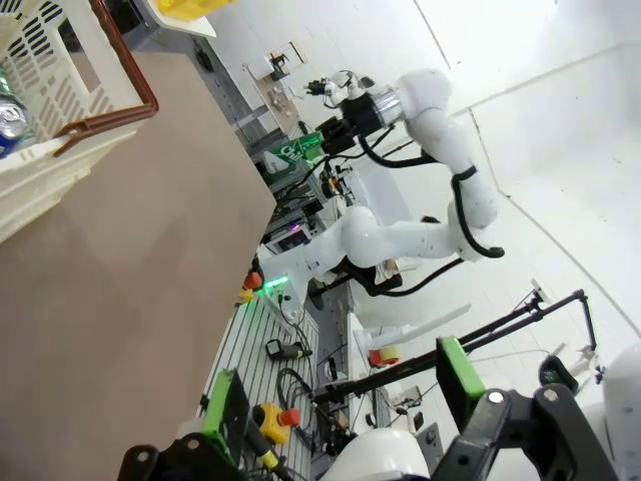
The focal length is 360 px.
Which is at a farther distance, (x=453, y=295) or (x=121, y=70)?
(x=453, y=295)

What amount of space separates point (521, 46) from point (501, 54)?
27.4 cm

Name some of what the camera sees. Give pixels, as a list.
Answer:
- silver-topped can (8,117)

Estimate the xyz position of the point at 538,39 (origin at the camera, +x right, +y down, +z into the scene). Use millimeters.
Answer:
(2335, -2438, 2998)

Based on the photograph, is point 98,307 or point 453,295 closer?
point 98,307

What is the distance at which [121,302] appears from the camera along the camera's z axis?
425 mm

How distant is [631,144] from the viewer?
10.215 feet

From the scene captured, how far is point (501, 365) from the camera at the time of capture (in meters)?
2.58

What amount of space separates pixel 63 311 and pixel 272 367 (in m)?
0.70

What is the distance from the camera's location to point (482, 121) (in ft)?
12.24

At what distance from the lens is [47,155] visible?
18.6cm

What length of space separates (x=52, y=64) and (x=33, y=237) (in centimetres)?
20.8

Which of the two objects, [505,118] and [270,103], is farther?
[505,118]

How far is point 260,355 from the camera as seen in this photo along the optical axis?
3.085 ft

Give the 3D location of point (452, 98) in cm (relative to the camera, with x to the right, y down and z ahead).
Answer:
(140.1, -180.8, 363.2)

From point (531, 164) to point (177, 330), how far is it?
15.068 feet

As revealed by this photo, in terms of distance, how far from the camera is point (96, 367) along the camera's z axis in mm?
348

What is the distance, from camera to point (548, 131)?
11.903ft
